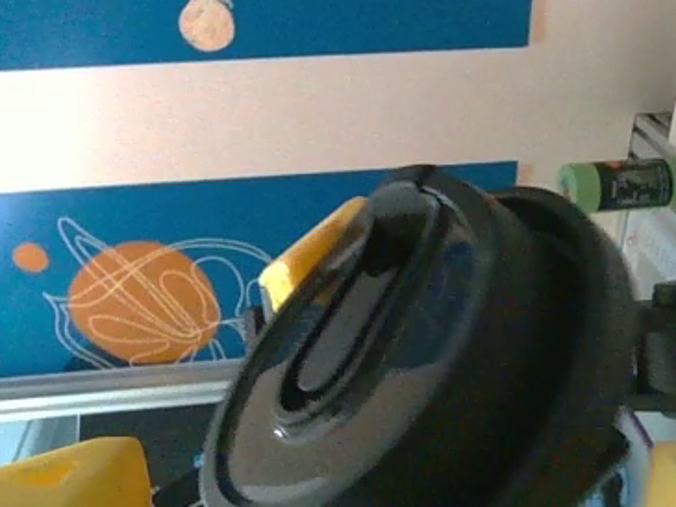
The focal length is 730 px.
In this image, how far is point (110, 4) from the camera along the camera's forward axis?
643mm

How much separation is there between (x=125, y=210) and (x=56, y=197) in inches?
2.60

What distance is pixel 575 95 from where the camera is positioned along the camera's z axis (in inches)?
28.40

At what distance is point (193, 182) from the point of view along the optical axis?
0.740 m

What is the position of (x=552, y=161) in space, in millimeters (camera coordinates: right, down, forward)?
(230, -98, 760)

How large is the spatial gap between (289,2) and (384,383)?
0.610m

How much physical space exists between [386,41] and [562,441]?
63.4cm

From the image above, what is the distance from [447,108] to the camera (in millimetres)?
719

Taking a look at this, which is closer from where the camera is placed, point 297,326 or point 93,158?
point 297,326

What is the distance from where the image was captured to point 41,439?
16.079ft

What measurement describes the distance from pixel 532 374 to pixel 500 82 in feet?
2.165

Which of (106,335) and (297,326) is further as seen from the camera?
(106,335)

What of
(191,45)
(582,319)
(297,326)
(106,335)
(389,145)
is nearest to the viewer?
(582,319)

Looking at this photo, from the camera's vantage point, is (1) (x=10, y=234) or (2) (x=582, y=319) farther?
(1) (x=10, y=234)

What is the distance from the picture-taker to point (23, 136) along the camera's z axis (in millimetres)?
701

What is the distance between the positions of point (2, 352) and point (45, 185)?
0.719 ft

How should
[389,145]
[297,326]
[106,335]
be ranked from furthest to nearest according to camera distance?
[106,335]
[389,145]
[297,326]

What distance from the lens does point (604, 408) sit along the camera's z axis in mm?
87

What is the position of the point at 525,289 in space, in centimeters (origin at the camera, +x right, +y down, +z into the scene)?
(2.5, 0.5, 9.4)

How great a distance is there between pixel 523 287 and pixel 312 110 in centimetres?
63.4

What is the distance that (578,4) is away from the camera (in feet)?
2.203

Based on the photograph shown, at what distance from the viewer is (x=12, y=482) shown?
8.0 centimetres

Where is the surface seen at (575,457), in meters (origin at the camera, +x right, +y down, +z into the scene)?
(0.028, 0.024, 0.086)
